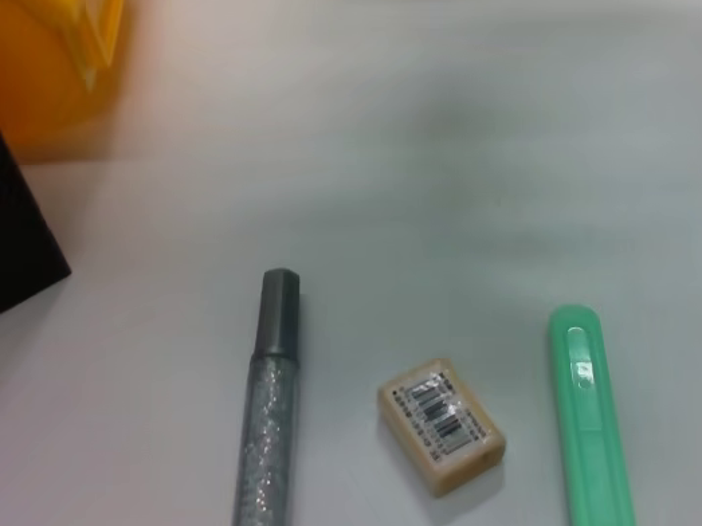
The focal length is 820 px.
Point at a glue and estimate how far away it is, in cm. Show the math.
Pixel: (262, 462)
Endpoints: (242, 430), (295, 433)
Span in the image = sqrt((295 - 242)^2 + (433 - 430)^2) = 53 px
Actual span: about 1.4 cm
Distance = focal length * actual span / span in the image = 820 * 1.4 / 53 = 21.7 cm
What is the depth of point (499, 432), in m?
0.217
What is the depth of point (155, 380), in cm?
24.2
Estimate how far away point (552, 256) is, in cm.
27.1
